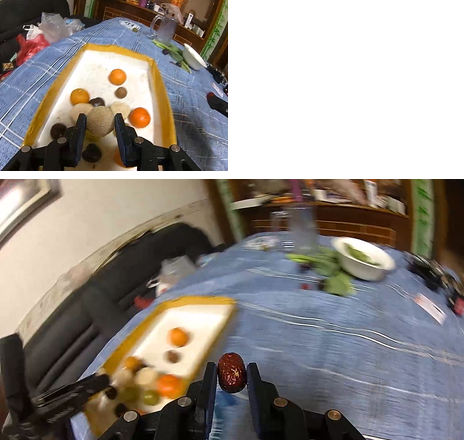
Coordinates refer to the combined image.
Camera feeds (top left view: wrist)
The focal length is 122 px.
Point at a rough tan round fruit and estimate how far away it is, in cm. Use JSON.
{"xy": [100, 123], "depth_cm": 10.8}
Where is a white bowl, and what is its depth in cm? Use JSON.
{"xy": [194, 58], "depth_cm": 36.8}
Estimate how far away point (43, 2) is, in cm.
80.6
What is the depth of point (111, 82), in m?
0.26
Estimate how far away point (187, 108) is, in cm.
25.1
